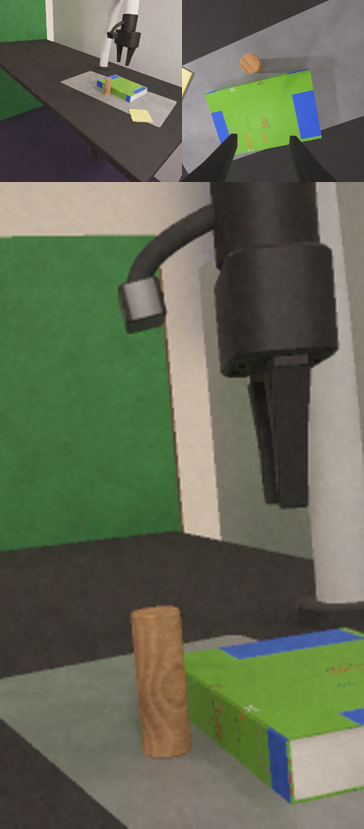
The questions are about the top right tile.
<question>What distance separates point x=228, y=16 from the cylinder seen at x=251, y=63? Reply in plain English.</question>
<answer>From point x=228, y=16 to the cylinder seen at x=251, y=63 it is 13.7 centimetres.</answer>
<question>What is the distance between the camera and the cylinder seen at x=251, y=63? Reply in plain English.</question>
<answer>From the viewpoint of this photo, the cylinder seen at x=251, y=63 is 15.6 centimetres away.</answer>
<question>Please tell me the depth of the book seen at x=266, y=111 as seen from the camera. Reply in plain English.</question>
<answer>The camera is separated from the book seen at x=266, y=111 by 21.9 centimetres.</answer>
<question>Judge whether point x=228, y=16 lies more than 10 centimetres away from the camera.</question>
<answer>Yes.</answer>
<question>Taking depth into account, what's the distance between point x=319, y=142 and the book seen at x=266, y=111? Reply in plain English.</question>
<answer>The distance from point x=319, y=142 to the book seen at x=266, y=111 is 14.9 centimetres.</answer>
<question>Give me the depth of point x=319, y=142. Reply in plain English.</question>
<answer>The camera is separated from point x=319, y=142 by 26.9 centimetres.</answer>
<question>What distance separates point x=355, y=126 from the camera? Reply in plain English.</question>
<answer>Point x=355, y=126 is at a depth of 26.6 centimetres.</answer>
